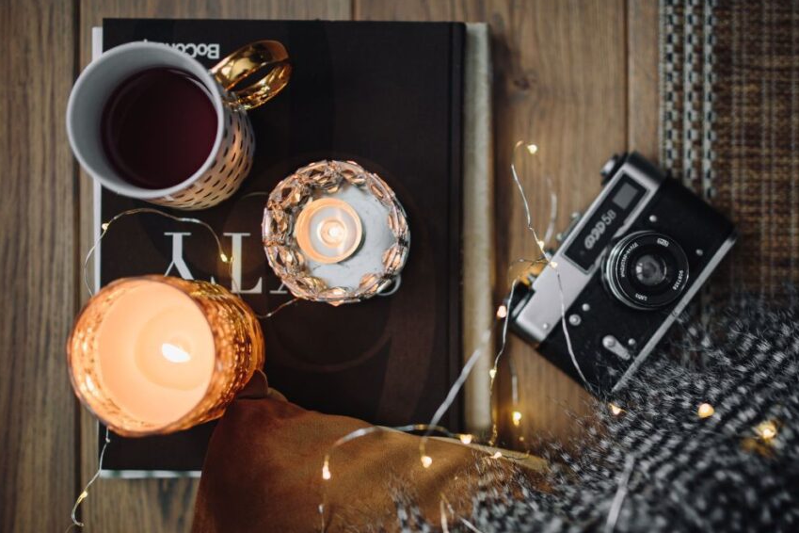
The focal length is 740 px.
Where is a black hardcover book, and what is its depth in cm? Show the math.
Position in the image: (293, 131)
Endpoints: (296, 401), (354, 23)
Size in pixels = √((354 − 296)² + (401 − 23)²) = 382 px
True size ≈ 21.7 cm
Distance from the camera = focal length × true size / size in pixels = 740 × 21.7 / 382 = 42.0 cm
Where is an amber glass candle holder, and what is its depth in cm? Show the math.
Position in the image: (163, 352)
Endpoints: (70, 370), (261, 335)
Size in pixels = √((261 − 70)² + (370 − 335)²) = 194 px
True size ≈ 9.3 cm
Distance from the camera = focal length × true size / size in pixels = 740 × 9.3 / 194 = 35.5 cm
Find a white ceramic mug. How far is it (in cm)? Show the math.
Position in the image: (224, 105)
Endpoints: (68, 133), (288, 81)
Size in pixels = √((288 − 68)² + (133 − 81)²) = 226 px
True size ≈ 10.9 cm
Distance from the camera = focal length × true size / size in pixels = 740 × 10.9 / 226 = 35.7 cm
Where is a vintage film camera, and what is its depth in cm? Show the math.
Position in the image: (621, 273)
Endpoints: (553, 363), (687, 188)
Size in pixels = √((687 − 553)² + (363 − 188)²) = 220 px
True size ≈ 12.7 cm
Distance from the camera = focal length × true size / size in pixels = 740 × 12.7 / 220 = 42.7 cm
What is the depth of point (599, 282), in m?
0.430
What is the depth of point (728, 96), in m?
0.449
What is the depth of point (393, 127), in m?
0.419
